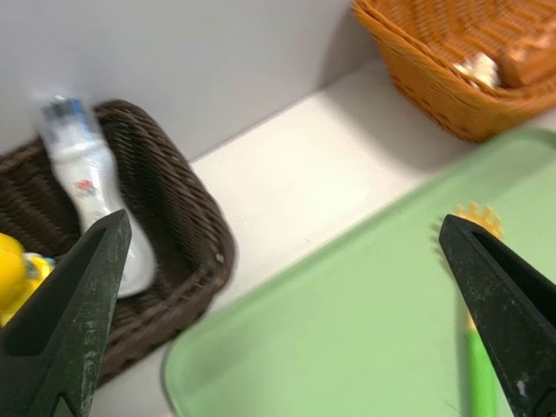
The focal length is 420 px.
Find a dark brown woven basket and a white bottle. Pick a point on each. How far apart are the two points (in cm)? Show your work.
Dark brown woven basket: at (190, 216), depth ≈ 29.0 cm
White bottle: at (87, 177), depth ≈ 30.1 cm
Gap in the image plane ≈ 8.1 cm
Depth gap = 30.1 − 29.0 = 1.1 cm
Distance = √(gap in the image plane² + depth gap²) = √(8.1² + 1.1²) = 8.2 cm
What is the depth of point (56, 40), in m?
0.29
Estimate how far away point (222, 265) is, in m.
0.25
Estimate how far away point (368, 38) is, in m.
0.43
